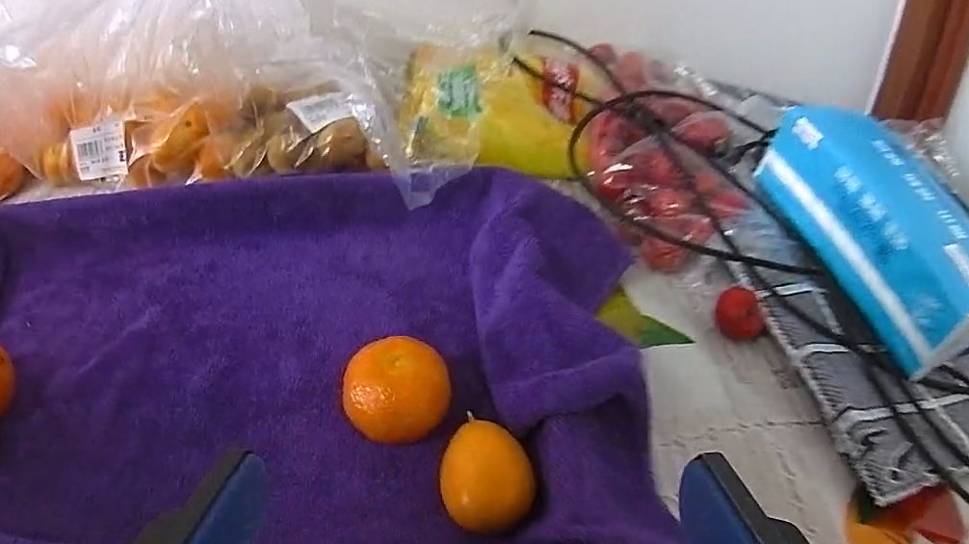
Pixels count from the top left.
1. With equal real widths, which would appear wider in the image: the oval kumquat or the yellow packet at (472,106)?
the oval kumquat
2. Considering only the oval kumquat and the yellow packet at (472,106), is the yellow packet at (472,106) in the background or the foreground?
the background
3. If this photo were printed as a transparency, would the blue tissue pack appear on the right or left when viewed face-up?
right
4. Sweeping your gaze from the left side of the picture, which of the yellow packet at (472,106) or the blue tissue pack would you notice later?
the blue tissue pack
